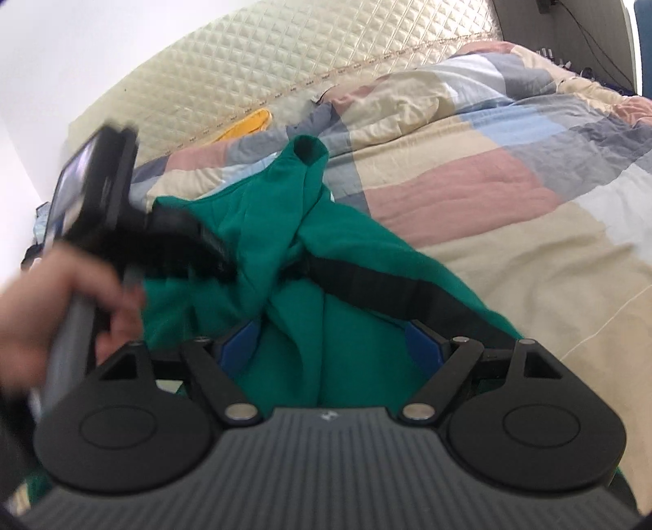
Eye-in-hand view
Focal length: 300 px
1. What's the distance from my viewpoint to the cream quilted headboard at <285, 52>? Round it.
84 centimeters.
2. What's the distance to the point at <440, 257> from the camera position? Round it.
28 centimeters.
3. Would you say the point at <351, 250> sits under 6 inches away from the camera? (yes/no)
No.
